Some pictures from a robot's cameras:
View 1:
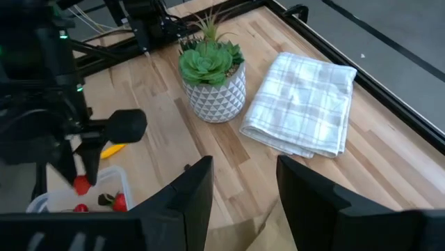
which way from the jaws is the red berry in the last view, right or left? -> left
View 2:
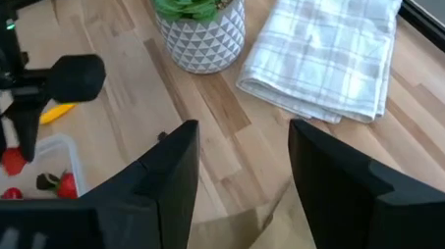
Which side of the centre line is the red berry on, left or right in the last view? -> left
